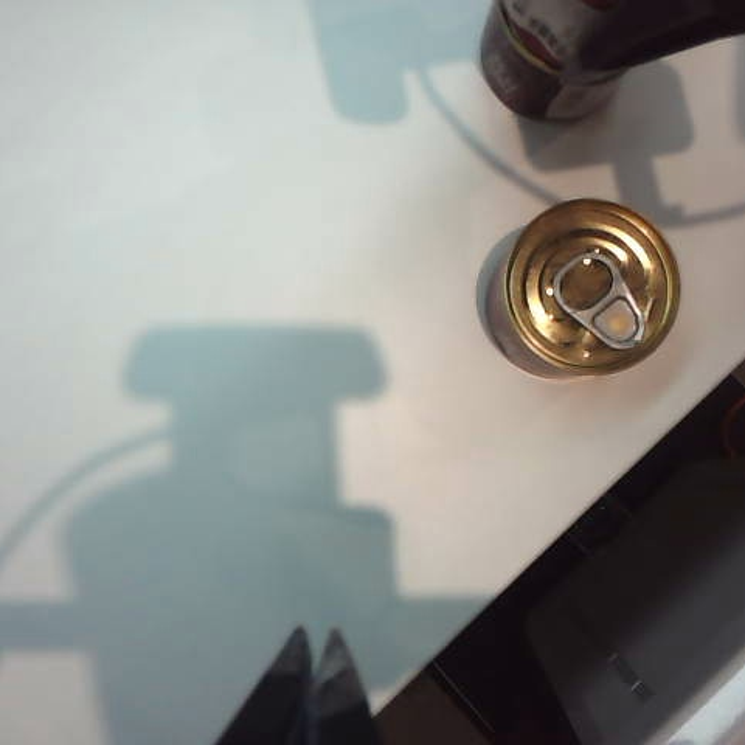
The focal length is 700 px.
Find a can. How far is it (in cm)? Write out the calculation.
Location: (582, 294)
Endpoints: (582, 199), (582, 374)
Span in the image = 374 - 199 = 175 px
Actual span ≈ 5.4 cm
Depth = focal length × actual span / span in the image = 700 × 5.4 / 175 = 21.6 cm
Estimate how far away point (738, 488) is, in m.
0.69
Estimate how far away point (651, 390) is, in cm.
25.1
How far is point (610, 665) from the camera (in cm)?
58.0
